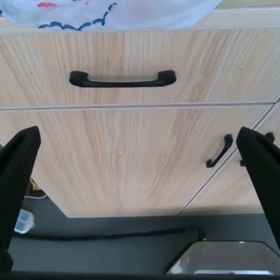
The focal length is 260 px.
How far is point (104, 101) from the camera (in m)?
0.364
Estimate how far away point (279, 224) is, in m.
0.094
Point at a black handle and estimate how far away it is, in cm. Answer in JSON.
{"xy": [122, 84], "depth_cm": 31.2}
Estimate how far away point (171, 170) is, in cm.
59.6
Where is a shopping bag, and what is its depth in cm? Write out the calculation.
Position in the image: (99, 12)
Endpoints: (2, 15), (204, 15)
Apparent span = 204 - 2 = 202 px
Actual span ~ 16.7 cm
Depth = focal length * actual span / apparent span = 260 * 16.7 / 202 = 21.5 cm
